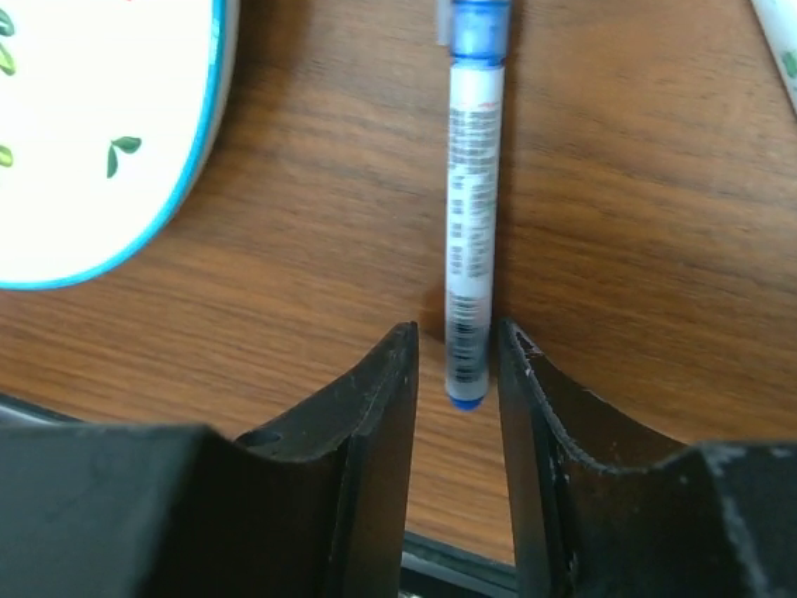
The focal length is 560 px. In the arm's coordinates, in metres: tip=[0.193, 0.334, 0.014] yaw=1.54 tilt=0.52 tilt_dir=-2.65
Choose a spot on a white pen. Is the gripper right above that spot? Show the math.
White pen: at (475, 20)
Where the gripper would land: (455, 335)
Offset right in the image ≈ 0.007 m
Offset up in the image ≈ 0.078 m
Image right, in the arm's axes = (cos(yaw), sin(yaw)) = (cos(1.54), sin(1.54)) = (0.031, 1.000)
Image up, in the arm's axes = (-sin(yaw), cos(yaw)) = (-1.000, 0.031)
Move = offset right × image right + offset up × image up = 0.007 × (0.031, 1.000) + 0.078 × (-1.000, 0.031) = (-0.078, 0.009) m
New position = tip + move = (0.193, 0.334) + (-0.078, 0.009) = (0.115, 0.343) m
Distance to move = √((-0.078)² + 0.009²) = 0.079 m
Lined up (within 0.02 m)? 0.079 ≥ 0.02, so no
